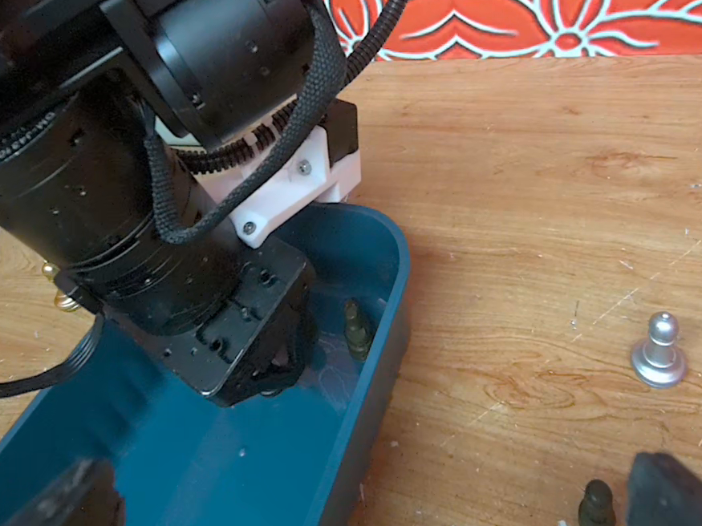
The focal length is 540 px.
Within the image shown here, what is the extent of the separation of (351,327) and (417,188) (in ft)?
0.508

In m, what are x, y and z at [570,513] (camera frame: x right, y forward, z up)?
(0.101, 0.259, -0.104)

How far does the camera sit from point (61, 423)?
0.994 feet

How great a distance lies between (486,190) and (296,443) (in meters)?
0.220

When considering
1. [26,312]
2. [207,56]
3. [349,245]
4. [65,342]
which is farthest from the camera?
[26,312]

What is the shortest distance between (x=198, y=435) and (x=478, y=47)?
0.458 m

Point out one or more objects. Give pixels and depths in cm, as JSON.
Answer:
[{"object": "black pawn", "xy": [594, 507], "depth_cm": 23.8}]

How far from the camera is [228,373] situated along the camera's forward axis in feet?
0.761

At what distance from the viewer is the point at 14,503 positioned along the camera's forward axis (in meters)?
0.285

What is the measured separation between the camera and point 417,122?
0.497 m

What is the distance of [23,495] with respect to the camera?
288 millimetres

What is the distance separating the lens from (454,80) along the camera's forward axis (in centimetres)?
53.0

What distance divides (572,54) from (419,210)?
0.890ft

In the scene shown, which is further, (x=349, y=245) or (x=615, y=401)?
(x=349, y=245)

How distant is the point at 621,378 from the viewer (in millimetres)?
292

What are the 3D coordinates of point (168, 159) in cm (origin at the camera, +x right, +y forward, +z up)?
(-6.7, 20.0, 3.7)

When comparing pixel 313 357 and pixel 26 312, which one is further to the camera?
pixel 26 312

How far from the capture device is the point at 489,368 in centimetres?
31.5
